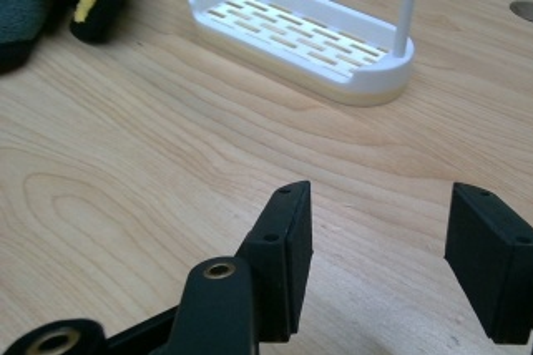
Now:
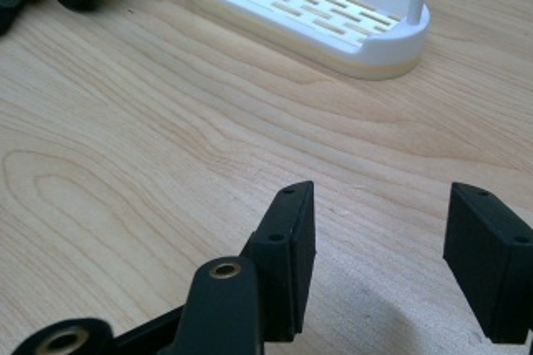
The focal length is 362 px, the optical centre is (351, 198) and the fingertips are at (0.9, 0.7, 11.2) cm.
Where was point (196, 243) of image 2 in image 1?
[200, 256]
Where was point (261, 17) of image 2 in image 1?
[260, 49]
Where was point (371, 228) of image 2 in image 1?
[359, 242]
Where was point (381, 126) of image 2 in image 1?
[369, 149]
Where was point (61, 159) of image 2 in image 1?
[77, 181]
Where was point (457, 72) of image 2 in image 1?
[440, 98]
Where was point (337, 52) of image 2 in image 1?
[330, 81]
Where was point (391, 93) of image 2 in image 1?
[379, 119]
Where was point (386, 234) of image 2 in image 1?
[373, 248]
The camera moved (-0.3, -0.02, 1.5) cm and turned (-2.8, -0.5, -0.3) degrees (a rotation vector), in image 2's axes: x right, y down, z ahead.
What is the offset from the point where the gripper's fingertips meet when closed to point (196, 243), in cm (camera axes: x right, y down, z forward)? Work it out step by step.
Same point in image 1: (200, 256)
Lens distortion: small
Corrected for the turn = (200, 256) rotated by (2.8, 0.5, 0.3) degrees = (204, 237)
Disparity in x = 204 - 196 = 8 px, too small to triangulate
Depth ≈ 13.6 cm
Right of the camera = (x - centre x) · depth / focal length = (196 - 351) · 13.6 / 362 = -5.8 cm
Down from the camera = (y - centre y) · depth / focal length = (243 - 198) · 13.6 / 362 = 1.7 cm
Offset = (right, down, depth) - fingertips = (-5.8, 1.7, 13.6) - (0.9, 0.7, 11.2) = (-6.7, 1.0, 2.4) cm
If I closed now, would that point be between the fingertips? no
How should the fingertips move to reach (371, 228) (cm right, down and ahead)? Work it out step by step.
Same point in image 1: (359, 242)
Lens distortion: small
Corrected for the turn = (359, 242) rotated by (2.8, 0.5, 0.3) degrees = (362, 224)
Disparity in x = 362 - 371 = -9 px, too small to triangulate
Depth ≈ 14.6 cm
Right of the camera = (x - centre x) · depth / focal length = (371 - 351) · 14.6 / 362 = 0.8 cm
Down from the camera = (y - centre y) · depth / focal length = (228 - 198) · 14.6 / 362 = 1.2 cm
Offset = (right, down, depth) - fingertips = (0.8, 1.2, 14.6) - (0.9, 0.7, 11.2) = (-0.1, 0.5, 3.4) cm
If I closed now, would that point be between the fingertips? no
